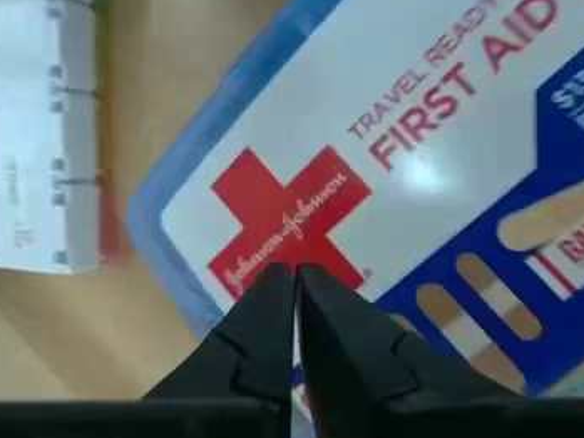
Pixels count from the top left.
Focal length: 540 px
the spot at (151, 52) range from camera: 19.6 centimetres
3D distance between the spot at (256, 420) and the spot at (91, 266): 18.5 centimetres
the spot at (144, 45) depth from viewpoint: 19.6 centimetres
